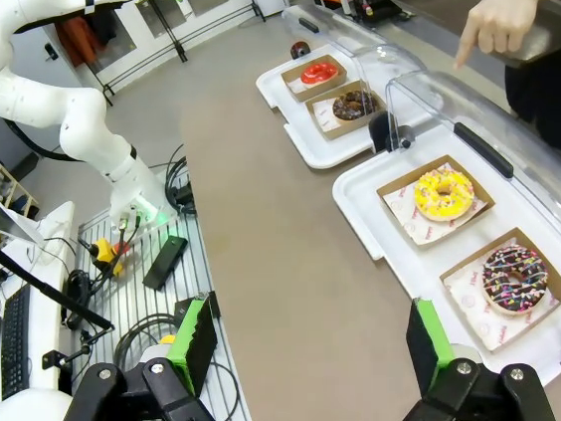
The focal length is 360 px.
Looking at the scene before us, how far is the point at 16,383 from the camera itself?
0.699 m

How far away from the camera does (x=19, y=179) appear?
3.829 metres

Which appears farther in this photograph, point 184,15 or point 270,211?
point 184,15

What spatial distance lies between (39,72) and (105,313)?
359.5 centimetres

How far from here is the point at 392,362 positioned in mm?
421

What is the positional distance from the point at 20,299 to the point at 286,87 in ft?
3.372

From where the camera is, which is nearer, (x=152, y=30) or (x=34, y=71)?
(x=34, y=71)

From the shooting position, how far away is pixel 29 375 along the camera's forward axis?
0.710 metres

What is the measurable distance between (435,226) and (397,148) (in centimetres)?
16.4

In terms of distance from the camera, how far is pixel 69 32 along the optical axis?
3.263m

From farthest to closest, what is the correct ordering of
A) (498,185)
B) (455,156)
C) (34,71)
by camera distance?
(34,71) → (455,156) → (498,185)

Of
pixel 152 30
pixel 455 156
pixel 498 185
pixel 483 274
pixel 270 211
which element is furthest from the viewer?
pixel 152 30

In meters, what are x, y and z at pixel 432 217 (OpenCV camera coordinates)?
(0.226, 0.010, 0.506)

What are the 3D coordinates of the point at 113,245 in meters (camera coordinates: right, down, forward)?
(-0.499, 0.104, 1.001)

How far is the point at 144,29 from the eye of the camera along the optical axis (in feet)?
12.198

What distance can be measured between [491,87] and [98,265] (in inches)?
89.08

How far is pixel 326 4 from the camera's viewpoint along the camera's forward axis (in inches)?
129.27

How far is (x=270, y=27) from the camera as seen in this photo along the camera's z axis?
3.572 metres

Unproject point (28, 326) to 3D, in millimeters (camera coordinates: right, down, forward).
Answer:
(-731, 334, 825)

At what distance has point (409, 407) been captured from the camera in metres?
0.377

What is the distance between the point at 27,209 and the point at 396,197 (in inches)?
136.72

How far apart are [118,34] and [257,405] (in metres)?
4.391

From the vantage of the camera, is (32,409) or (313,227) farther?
(313,227)
